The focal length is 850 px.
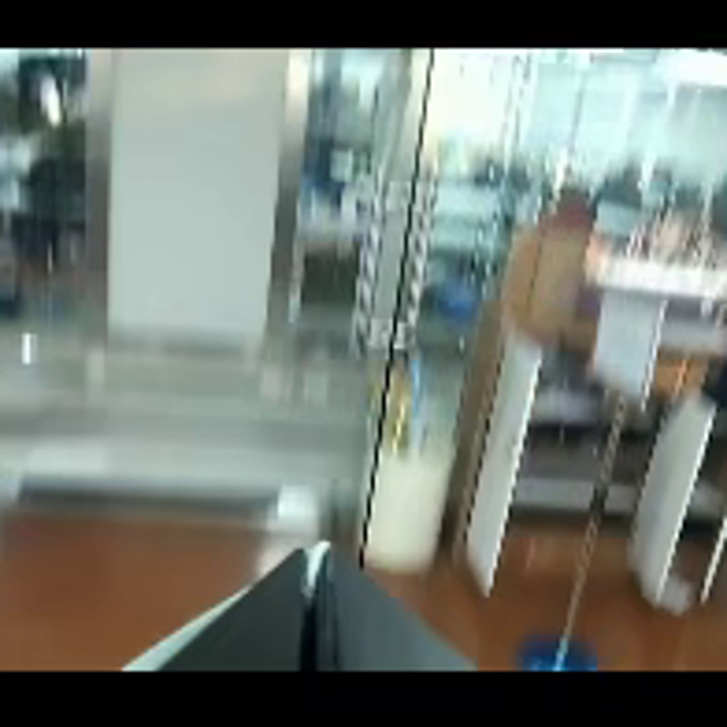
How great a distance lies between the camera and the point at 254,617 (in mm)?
148

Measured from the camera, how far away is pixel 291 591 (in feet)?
0.537

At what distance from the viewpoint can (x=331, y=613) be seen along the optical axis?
15.7 centimetres

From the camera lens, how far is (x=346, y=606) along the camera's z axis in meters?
0.156

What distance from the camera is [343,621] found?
151 mm

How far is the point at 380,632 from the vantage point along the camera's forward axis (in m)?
0.143
